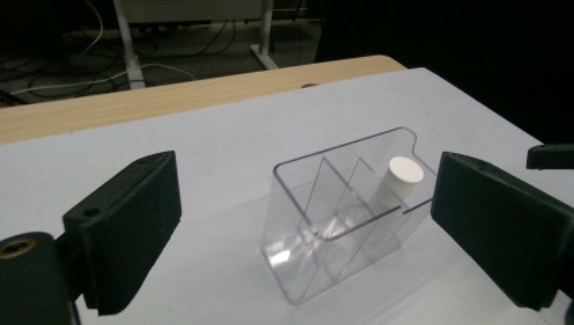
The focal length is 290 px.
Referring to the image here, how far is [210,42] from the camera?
189.1 centimetres

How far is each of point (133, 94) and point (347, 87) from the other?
322 millimetres

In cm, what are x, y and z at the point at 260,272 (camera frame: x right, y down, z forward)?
(-2.2, 9.2, 24.5)

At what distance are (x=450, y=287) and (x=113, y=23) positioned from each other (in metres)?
1.933

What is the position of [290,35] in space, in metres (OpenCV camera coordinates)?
(0.023, -0.933, 2.155)

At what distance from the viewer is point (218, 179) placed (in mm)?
307

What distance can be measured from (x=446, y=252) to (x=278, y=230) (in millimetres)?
181

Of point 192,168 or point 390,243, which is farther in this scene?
point 192,168

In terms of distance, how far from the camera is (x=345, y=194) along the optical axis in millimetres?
228

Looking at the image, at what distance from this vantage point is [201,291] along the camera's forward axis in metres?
0.228

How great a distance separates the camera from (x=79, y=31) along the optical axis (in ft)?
5.064

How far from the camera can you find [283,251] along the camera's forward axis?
0.221m

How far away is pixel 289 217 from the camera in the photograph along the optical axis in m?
0.187

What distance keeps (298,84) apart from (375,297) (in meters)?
0.359

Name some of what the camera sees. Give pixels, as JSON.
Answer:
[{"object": "organizer", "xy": [344, 215]}]

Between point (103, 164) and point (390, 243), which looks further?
point (103, 164)

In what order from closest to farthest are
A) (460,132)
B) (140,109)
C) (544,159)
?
(544,159) → (140,109) → (460,132)

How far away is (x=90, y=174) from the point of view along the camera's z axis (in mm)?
289
